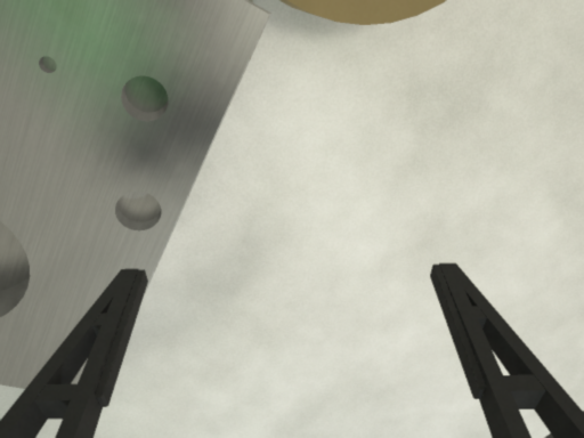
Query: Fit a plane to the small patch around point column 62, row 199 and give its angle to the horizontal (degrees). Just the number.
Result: 0
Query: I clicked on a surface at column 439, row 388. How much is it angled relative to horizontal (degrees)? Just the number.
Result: 0
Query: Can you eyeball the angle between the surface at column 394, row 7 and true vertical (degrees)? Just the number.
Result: 90
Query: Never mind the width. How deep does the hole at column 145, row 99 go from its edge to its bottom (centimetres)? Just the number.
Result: 1
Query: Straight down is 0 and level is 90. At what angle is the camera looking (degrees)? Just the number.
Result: 31
